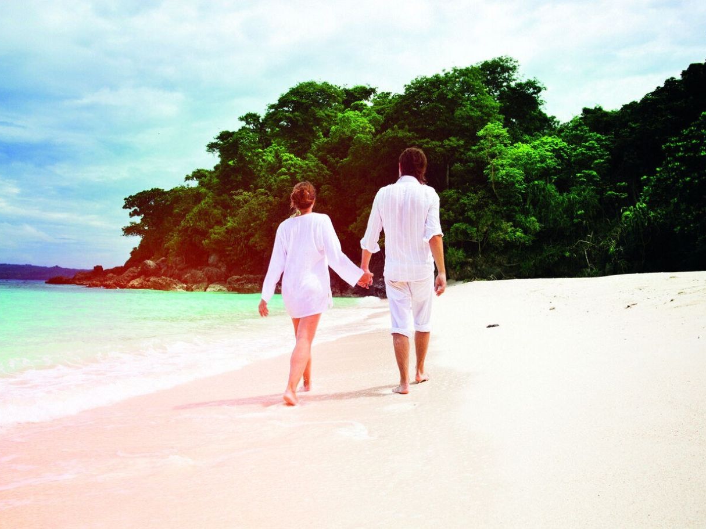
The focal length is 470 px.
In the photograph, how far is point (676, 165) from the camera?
1663 centimetres

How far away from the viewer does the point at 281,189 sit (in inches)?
1425

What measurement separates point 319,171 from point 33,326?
85.7 feet

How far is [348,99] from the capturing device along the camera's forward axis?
51.6m

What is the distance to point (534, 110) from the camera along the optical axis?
121ft

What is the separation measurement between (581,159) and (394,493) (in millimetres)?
27717

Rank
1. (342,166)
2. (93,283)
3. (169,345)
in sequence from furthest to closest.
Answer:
(93,283), (342,166), (169,345)

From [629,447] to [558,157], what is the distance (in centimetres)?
2770

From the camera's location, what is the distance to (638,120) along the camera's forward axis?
24.4 meters

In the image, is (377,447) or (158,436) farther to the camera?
(158,436)

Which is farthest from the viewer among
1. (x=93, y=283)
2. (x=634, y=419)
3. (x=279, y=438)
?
(x=93, y=283)

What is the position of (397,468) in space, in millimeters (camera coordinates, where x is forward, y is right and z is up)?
(2149, 204, -941)

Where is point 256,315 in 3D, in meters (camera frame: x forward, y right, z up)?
(13.93, -2.86, -1.51)

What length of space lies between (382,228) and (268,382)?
6.35 ft

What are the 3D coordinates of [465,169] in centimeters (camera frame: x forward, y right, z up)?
(2558, 617, 521)

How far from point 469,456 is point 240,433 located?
4.73 ft

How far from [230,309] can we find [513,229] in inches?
601

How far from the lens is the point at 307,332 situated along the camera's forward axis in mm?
3924

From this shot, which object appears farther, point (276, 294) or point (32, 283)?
point (32, 283)

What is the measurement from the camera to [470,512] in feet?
5.57

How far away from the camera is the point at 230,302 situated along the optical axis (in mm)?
22361

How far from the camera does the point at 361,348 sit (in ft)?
21.5
